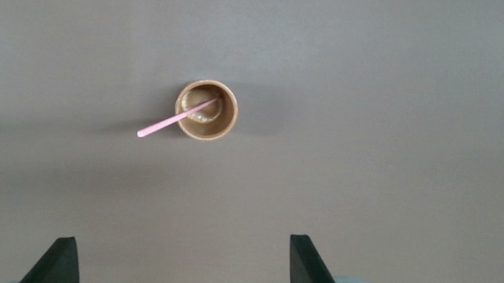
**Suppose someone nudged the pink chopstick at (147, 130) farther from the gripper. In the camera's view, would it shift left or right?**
left

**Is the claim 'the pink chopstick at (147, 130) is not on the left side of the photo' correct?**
no

